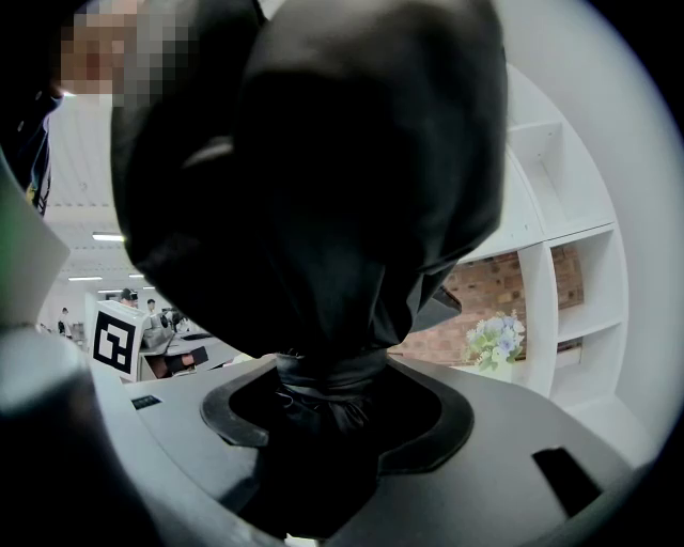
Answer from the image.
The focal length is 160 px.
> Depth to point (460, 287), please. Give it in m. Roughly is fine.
0.58 m
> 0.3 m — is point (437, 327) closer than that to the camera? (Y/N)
N
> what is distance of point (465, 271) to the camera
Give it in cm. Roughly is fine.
57 cm
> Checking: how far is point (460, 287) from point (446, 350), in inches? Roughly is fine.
11 in
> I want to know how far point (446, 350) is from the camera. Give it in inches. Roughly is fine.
24 in
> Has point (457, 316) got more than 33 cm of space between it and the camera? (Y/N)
Y
